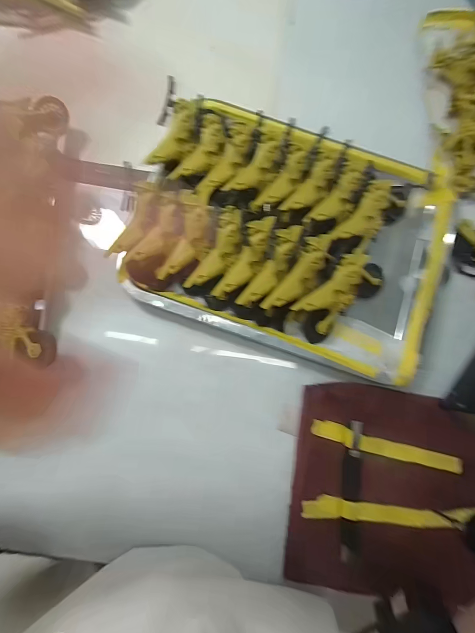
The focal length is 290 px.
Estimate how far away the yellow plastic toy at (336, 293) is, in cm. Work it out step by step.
Edge pixels: (302, 331), (376, 265)
Physical size ~ 11.1 cm
Apparent size = sqrt((376 - 302)**2 + (331 - 265)**2) = 99 px
Depth = focal length * physical size / apparent size = 290 * 11.1 / 99 = 32.5 cm
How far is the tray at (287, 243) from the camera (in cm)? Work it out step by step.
Edge pixels: (136, 199), (440, 282)
Physical size ~ 34.7 cm
Apparent size = sqrt((440 - 136)**2 + (282 - 199)**2) = 315 px
Depth = focal length * physical size / apparent size = 290 * 34.7 / 315 = 31.9 cm
